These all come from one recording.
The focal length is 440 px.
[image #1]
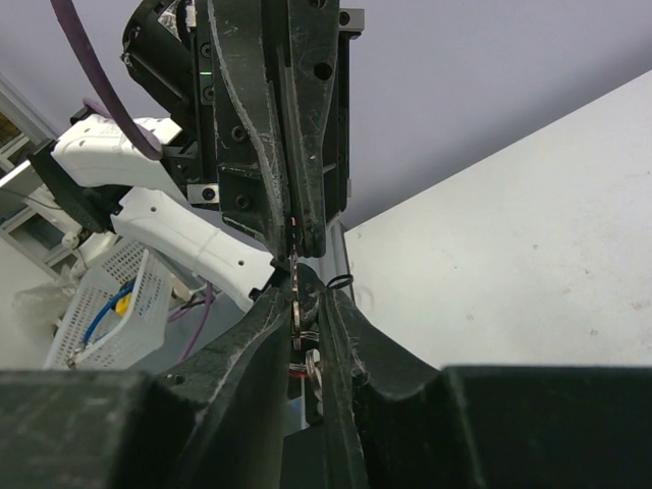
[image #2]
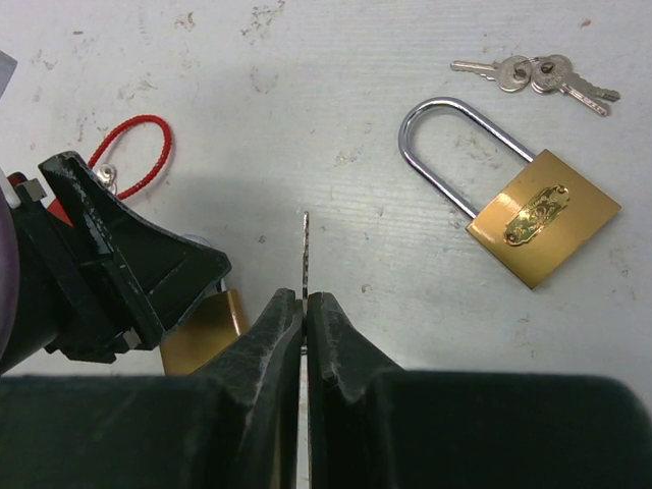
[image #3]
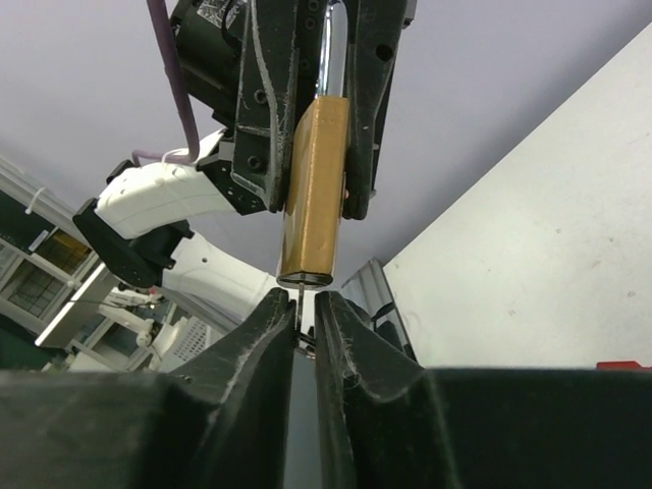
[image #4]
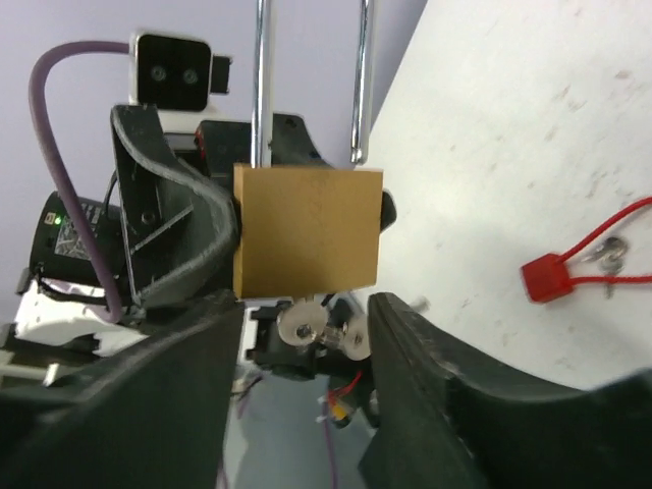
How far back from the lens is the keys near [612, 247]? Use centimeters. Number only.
33.4
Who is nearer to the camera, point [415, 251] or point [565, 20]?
point [565, 20]
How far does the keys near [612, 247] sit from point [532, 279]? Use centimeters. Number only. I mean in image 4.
6.2
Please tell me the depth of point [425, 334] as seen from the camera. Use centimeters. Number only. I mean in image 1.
53.7
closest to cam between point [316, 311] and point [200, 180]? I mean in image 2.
point [316, 311]
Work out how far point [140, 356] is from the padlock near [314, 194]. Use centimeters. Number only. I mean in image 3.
314.5
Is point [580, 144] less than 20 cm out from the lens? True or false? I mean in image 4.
False
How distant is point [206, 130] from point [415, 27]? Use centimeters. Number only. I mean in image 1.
52.3
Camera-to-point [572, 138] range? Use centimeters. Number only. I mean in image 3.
64.2
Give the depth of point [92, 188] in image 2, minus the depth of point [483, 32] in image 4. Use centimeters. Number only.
-33.6
